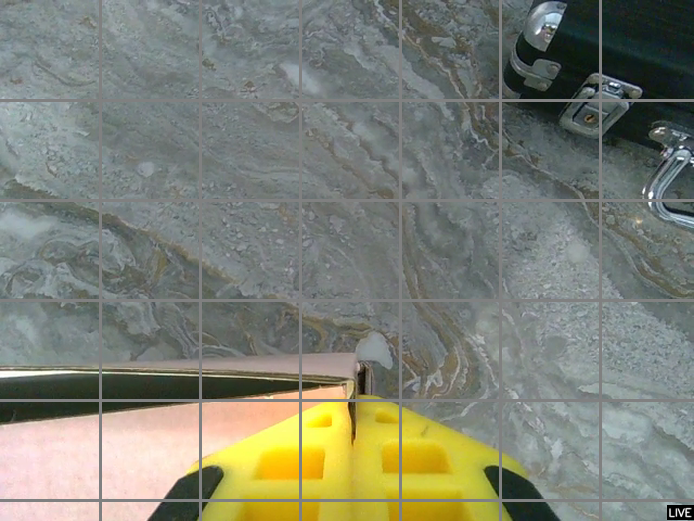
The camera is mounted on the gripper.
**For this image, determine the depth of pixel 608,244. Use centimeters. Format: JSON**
{"estimate_cm": 23.8}

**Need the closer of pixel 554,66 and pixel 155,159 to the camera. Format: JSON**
{"estimate": "pixel 554,66"}

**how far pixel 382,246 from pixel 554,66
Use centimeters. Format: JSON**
{"estimate_cm": 13.0}

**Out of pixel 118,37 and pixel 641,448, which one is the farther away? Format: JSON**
{"estimate": "pixel 118,37"}

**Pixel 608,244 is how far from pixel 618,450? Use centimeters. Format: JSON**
{"estimate_cm": 10.9}

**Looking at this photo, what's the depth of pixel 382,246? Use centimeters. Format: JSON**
{"estimate_cm": 24.5}

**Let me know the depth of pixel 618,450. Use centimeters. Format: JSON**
{"estimate_cm": 21.2}

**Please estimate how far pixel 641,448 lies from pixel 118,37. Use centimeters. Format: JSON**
{"estimate_cm": 40.4}

